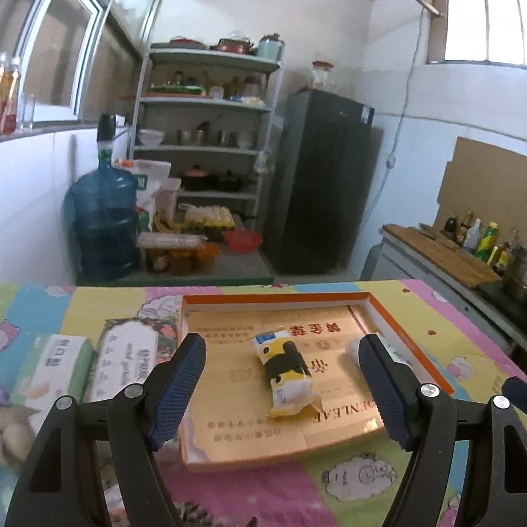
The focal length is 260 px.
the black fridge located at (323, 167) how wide approximately 80.6 centimeters
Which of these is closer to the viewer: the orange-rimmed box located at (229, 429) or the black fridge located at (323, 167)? the orange-rimmed box
